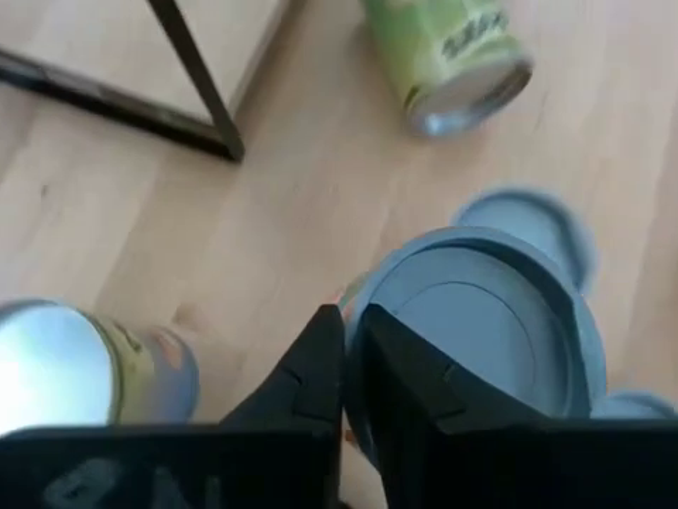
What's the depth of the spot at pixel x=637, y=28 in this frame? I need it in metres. Roughly 0.302 metres from the viewpoint.
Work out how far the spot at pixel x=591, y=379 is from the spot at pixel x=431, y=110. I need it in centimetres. Estimated: 18.3 centimetres.
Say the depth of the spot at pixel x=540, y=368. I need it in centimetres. Approximately 11.3 centimetres.
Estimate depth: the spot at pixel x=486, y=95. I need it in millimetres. Its depth is about 258 millimetres.
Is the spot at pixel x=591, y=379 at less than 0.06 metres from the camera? Nope.
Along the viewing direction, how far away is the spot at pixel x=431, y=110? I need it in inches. Roughly 10.1 inches from the viewpoint.
